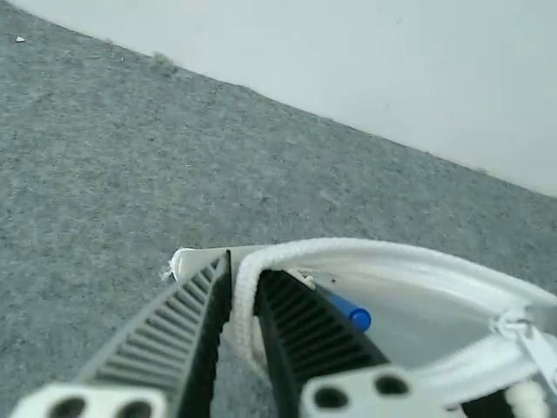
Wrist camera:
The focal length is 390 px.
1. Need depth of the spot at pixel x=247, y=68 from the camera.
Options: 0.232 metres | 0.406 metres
0.406 metres
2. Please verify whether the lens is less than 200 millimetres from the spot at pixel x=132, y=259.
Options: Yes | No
No
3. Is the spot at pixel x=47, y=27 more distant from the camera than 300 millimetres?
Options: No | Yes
Yes
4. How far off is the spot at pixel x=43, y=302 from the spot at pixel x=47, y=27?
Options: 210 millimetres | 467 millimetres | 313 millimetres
313 millimetres
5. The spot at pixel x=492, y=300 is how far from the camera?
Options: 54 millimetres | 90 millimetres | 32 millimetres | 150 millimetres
150 millimetres
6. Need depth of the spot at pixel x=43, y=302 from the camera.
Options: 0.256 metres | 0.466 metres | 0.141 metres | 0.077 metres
0.256 metres
